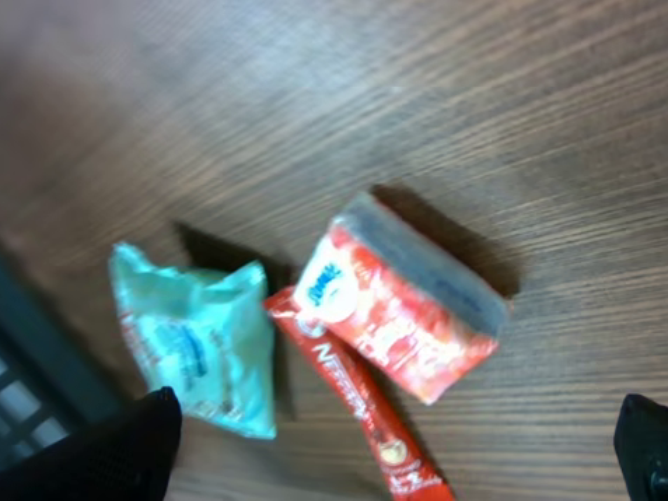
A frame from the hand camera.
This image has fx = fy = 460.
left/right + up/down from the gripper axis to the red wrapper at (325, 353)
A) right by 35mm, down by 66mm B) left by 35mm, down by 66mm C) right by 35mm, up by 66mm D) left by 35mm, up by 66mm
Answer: B) left by 35mm, down by 66mm
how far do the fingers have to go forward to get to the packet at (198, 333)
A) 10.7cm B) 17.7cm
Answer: A) 10.7cm
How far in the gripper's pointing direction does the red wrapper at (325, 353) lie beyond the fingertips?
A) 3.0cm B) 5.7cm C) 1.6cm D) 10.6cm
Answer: D) 10.6cm
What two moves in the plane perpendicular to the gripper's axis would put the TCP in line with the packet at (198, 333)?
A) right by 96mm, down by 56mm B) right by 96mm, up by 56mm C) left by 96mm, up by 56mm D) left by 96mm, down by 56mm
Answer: D) left by 96mm, down by 56mm
